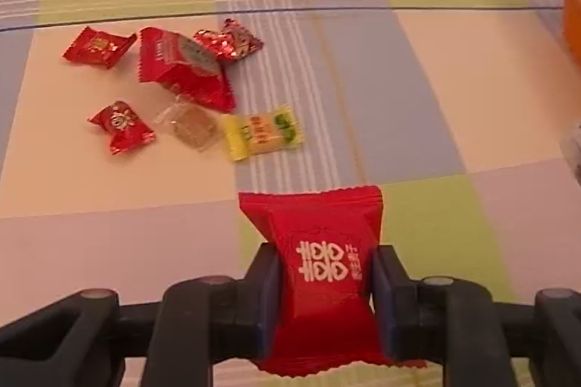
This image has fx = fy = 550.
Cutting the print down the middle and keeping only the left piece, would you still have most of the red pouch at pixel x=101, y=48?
yes
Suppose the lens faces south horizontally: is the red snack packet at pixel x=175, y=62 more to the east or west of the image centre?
east
